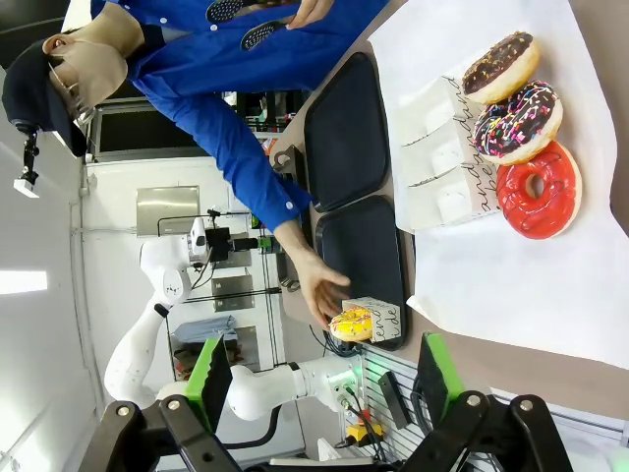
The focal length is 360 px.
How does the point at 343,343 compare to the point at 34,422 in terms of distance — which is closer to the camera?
the point at 343,343

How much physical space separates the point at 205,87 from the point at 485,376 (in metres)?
0.697

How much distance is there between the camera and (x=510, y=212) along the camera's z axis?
0.302 metres

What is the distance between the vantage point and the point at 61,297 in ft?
10.027

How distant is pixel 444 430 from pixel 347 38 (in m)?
0.732

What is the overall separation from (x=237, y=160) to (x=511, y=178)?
56.4cm

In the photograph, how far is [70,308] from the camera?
323.2 centimetres

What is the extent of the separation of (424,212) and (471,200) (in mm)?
107

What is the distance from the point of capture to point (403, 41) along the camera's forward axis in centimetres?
45.2

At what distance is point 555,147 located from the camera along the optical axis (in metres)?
0.257

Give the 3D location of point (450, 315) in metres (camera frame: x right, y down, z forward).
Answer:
(0.176, 0.094, 0.433)

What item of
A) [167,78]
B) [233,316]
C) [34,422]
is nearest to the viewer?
[167,78]

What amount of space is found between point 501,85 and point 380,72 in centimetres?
27.8

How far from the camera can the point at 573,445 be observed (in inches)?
11.21

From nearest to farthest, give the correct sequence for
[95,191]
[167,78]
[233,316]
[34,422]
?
[167,78] → [34,422] → [95,191] → [233,316]

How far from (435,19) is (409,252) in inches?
13.57

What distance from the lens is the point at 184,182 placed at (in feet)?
13.899

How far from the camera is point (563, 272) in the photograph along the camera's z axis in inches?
11.18

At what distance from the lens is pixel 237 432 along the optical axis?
3655 mm

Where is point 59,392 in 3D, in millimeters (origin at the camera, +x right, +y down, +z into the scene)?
(-2516, 1472, 2626)

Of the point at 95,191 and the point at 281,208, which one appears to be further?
the point at 95,191

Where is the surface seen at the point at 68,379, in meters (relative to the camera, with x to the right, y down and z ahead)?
(-2.564, 1.411, 2.868)

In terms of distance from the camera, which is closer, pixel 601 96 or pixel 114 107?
pixel 601 96
